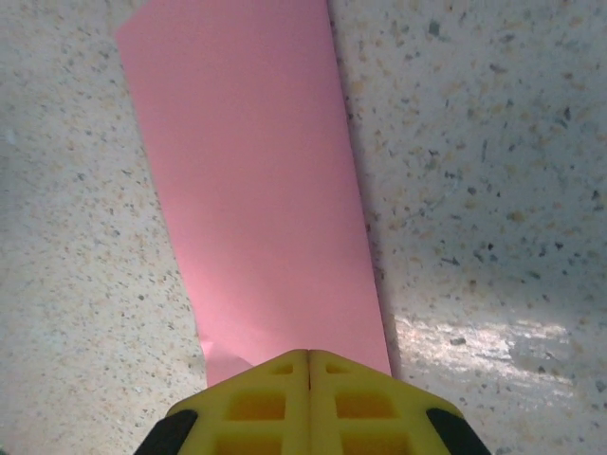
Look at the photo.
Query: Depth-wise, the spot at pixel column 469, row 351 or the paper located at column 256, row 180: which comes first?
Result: spot at pixel column 469, row 351
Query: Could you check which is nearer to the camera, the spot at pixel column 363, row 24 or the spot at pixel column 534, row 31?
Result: spot at pixel column 534, row 31
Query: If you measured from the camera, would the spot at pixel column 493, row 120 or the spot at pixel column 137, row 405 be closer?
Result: spot at pixel column 493, row 120
